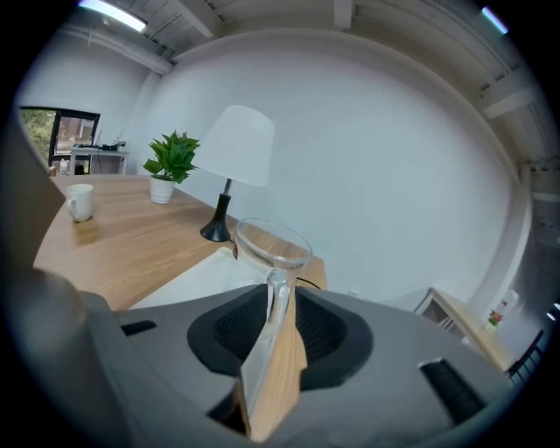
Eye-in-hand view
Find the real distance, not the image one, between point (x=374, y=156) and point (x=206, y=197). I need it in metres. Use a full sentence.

A string stretched from point (x=374, y=156) to point (x=206, y=197) would measure 1.437 m.

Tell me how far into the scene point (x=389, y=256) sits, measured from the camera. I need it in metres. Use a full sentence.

The camera is separated from point (x=389, y=256) by 0.838 m.

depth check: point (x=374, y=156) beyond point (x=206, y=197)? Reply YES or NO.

NO

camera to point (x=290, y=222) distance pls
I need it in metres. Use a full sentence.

Point (x=290, y=222) appears at a camera distance of 1.008 m.

